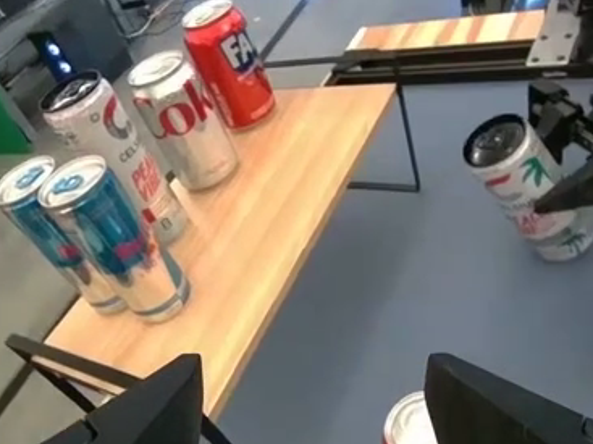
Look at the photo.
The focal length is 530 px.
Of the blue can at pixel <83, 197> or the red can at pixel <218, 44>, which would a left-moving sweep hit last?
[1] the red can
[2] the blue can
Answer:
2
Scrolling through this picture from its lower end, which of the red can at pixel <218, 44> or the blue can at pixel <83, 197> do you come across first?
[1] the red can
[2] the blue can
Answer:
2
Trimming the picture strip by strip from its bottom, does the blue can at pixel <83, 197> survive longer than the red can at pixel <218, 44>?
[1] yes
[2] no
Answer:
2
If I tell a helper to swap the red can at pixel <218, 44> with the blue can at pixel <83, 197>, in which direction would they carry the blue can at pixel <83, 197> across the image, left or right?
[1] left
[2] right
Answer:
2
